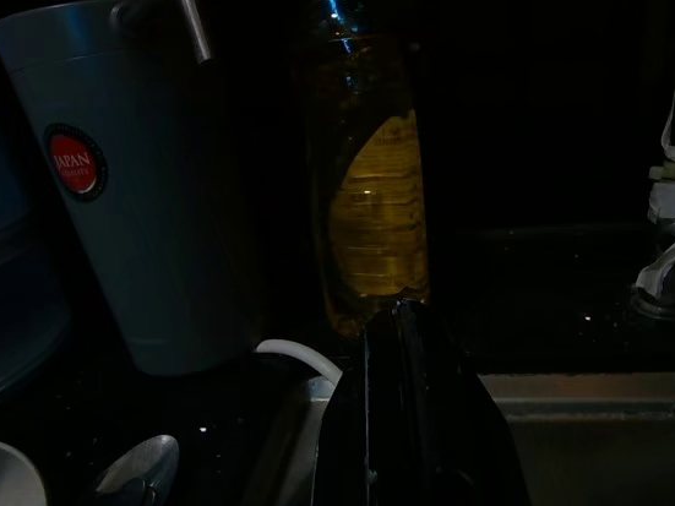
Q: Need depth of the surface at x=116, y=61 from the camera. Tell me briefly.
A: Roughly 266 millimeters.
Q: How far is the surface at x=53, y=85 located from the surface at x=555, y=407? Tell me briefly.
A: I'd say 353 millimeters.
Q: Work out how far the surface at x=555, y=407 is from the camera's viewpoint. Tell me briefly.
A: Roughly 310 millimeters.
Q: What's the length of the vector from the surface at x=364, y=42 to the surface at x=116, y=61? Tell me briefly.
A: I get 137 millimeters.
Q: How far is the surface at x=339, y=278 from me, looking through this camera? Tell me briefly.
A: Maybe 365 millimeters.
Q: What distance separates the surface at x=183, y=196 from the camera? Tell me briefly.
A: 301 millimeters.
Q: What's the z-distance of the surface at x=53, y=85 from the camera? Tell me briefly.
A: Maybe 273 millimeters.
